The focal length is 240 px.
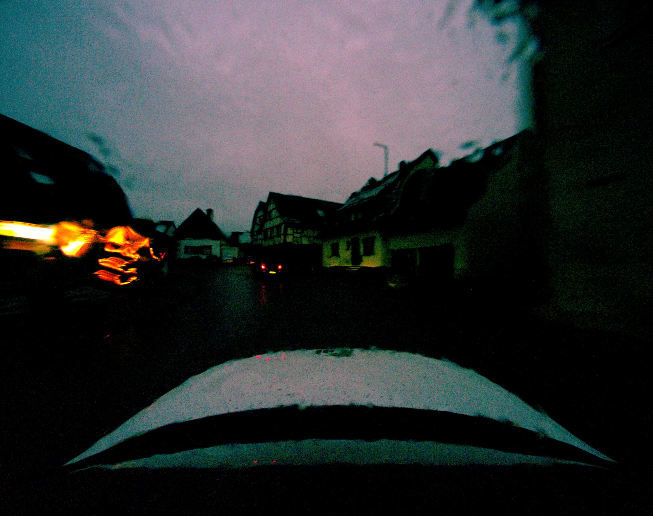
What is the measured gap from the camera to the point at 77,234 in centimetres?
1050

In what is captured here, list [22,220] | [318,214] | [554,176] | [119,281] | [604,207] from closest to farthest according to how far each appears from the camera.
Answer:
1. [604,207]
2. [554,176]
3. [22,220]
4. [119,281]
5. [318,214]

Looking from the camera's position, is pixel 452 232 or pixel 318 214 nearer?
pixel 452 232

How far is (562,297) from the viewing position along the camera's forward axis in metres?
3.93

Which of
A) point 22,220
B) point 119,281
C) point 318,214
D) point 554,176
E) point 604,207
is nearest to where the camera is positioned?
point 604,207

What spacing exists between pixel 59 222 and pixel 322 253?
69.0ft

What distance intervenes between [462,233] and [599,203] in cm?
833

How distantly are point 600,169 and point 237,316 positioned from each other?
7828 mm

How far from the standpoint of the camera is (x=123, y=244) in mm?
12900

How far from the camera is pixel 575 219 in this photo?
12.3 feet

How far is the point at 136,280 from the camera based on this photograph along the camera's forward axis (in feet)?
31.2

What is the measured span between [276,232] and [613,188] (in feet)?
86.5

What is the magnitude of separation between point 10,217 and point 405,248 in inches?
601

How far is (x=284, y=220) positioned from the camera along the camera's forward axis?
26033mm

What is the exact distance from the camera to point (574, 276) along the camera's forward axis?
377cm

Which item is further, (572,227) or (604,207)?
(572,227)

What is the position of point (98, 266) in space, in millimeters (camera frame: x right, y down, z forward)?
(-7303, 310, 7657)

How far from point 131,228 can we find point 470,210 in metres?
17.3

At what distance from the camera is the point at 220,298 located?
407 inches

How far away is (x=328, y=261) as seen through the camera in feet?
82.4

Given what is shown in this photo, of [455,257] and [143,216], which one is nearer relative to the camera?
[455,257]

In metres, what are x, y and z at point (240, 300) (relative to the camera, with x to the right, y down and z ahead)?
(-3.42, 1.65, 9.22)

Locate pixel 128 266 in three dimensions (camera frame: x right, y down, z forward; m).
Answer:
(-8.86, 0.41, 10.67)
